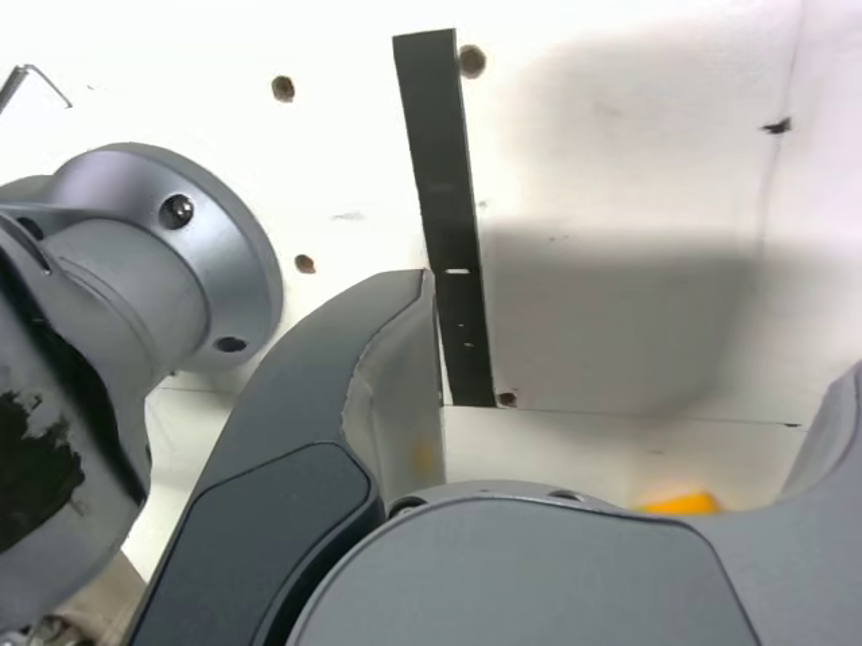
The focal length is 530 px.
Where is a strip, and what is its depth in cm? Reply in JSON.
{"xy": [449, 222], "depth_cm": 19.0}
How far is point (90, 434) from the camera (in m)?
0.159
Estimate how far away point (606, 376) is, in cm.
21.2
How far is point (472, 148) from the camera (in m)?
0.174
